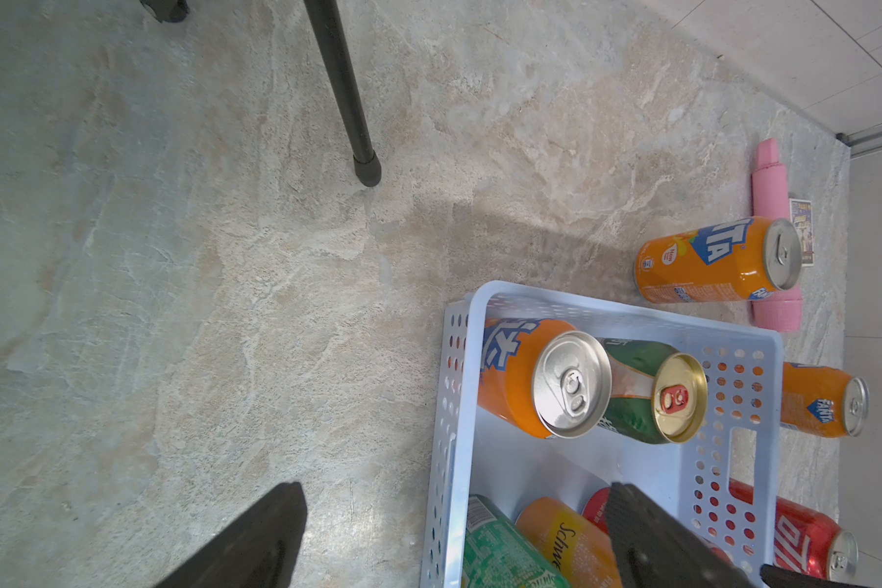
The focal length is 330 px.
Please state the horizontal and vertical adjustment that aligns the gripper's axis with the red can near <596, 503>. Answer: Right: 13.4cm and down: 21.1cm
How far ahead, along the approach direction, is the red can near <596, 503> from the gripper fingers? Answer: 14.0cm
